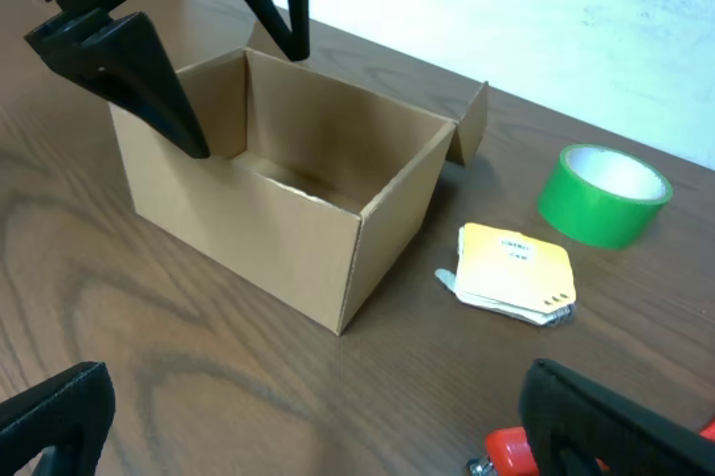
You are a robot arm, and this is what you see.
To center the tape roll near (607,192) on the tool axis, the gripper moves 22.9 cm right and 3.7 cm down.
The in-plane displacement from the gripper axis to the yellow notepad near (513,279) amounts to 13.8 cm right and 8.1 cm down.
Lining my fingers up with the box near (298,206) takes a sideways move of 0.9 cm left.
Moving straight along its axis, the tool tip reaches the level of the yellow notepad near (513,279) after 19.0 cm.
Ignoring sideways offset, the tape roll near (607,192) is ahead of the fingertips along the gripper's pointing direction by 25.0 cm.
